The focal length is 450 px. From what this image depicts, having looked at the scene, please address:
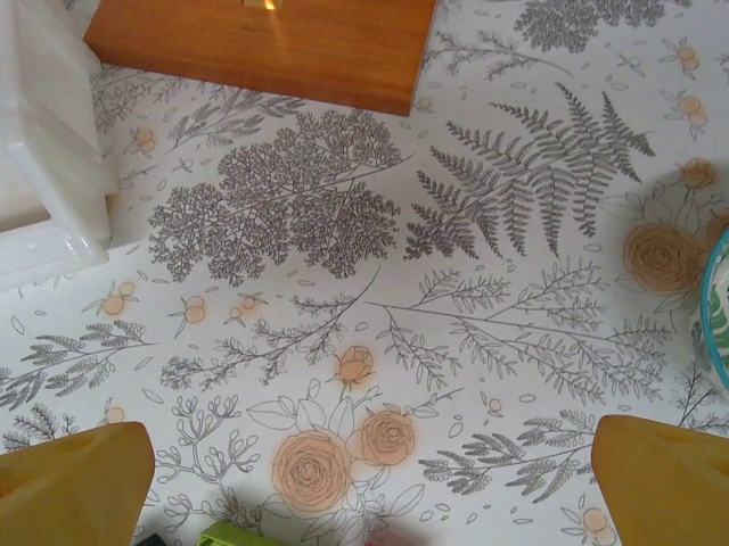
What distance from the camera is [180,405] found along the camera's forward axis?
0.232 meters

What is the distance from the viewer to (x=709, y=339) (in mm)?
183

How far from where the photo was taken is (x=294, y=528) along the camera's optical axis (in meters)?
0.213

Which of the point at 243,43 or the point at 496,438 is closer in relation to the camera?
the point at 496,438

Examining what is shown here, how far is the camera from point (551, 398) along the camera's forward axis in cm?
22.3

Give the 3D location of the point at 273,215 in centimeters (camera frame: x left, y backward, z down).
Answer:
(5.4, -25.8, -3.3)

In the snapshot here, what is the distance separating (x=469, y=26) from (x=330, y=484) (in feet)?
0.932

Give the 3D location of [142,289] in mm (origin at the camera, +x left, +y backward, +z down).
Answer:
(127, -250, 10)

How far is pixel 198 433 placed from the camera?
0.227 meters

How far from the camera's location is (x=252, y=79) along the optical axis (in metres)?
0.272

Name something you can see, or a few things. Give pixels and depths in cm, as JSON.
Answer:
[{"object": "end bin", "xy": [46, 171], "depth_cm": 19.7}, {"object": "wooden board", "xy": [262, 47], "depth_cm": 26.9}]

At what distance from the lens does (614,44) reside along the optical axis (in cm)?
27.5

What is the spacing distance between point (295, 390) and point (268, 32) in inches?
8.43

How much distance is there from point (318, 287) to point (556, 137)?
0.542 ft

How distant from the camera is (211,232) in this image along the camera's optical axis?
0.257 m

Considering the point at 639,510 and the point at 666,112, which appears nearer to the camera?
the point at 639,510

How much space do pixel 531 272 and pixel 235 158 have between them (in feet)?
0.606

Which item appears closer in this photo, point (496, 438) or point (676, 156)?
point (496, 438)
